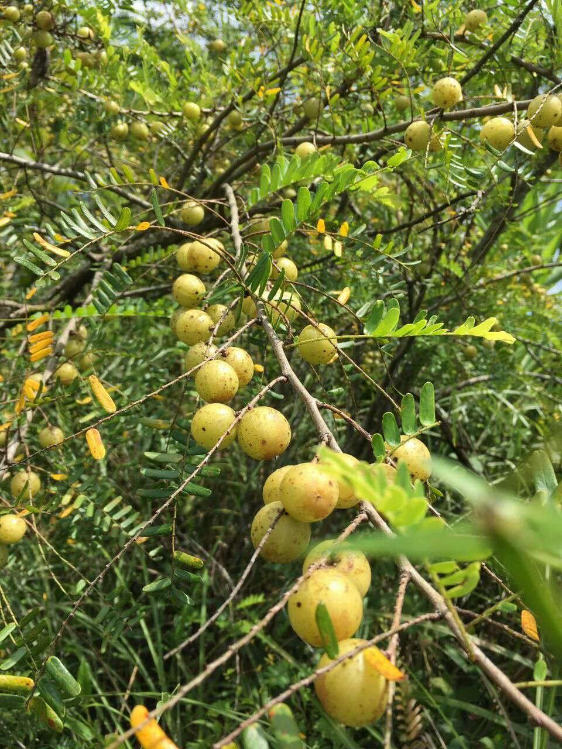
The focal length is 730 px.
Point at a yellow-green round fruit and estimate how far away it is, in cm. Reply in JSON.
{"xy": [351, 687], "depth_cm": 21.1}
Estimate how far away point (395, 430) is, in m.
0.280
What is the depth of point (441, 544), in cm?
14.3
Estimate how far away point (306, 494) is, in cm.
25.1
